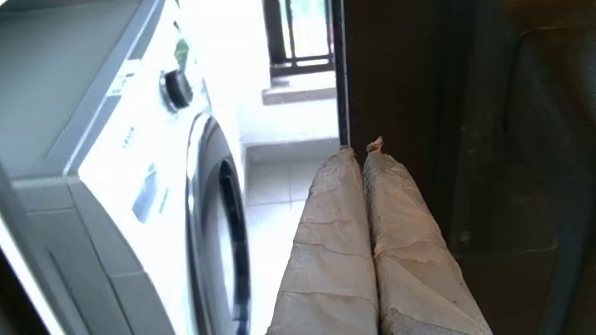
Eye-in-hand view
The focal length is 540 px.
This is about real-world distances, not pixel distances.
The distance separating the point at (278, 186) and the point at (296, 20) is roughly 0.59 meters.
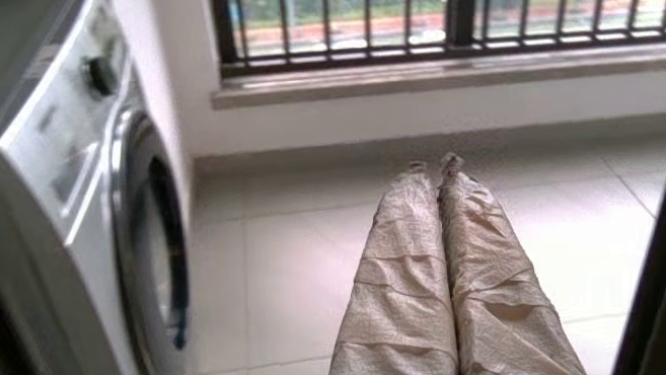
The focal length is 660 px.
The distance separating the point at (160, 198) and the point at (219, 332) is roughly 0.56 meters.
